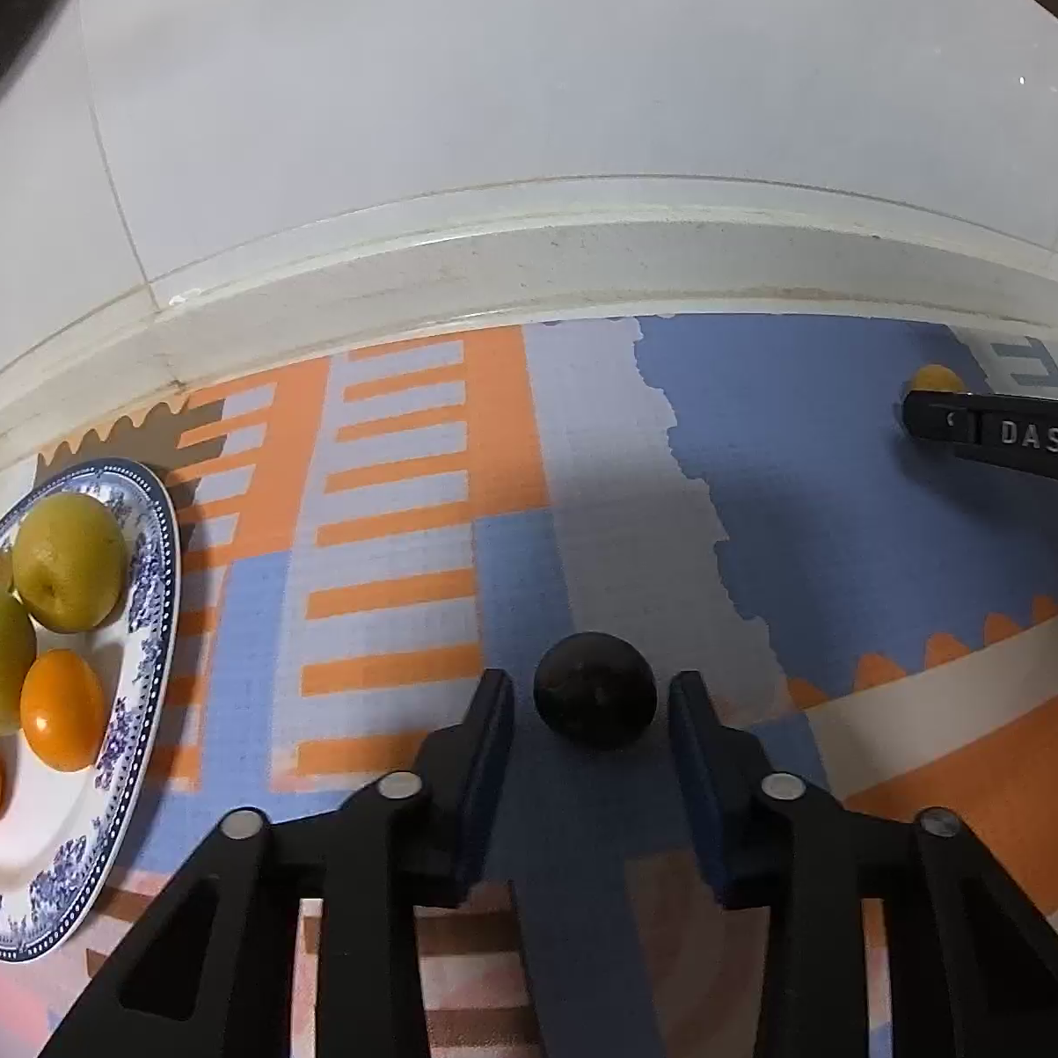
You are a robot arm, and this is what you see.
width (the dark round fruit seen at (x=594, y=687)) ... 1.1 inches
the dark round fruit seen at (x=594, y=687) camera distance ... 4.3 inches
